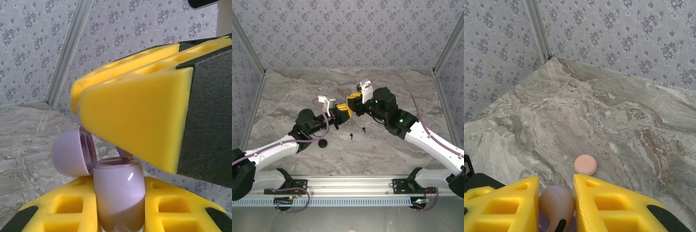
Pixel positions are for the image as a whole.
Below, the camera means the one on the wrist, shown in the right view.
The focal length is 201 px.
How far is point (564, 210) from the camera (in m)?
0.083
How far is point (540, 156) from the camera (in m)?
0.495
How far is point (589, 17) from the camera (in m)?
0.625
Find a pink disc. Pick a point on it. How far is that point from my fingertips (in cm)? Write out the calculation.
Where the fingertips would meet: pixel (556, 185), depth ≈ 9.3 cm
Pink disc: pixel (585, 164), depth ≈ 43.0 cm
Ahead = object depth - fingertip depth = 43.0 - 9.3 = 33.7 cm
Right of the fingertips ≈ 6.5 cm
Down from the fingertips ≈ 8.4 cm
Straight-line distance = √(ahead² + right² + down²) = √(33.7² + 6.5² + 8.4²) = 35.3 cm
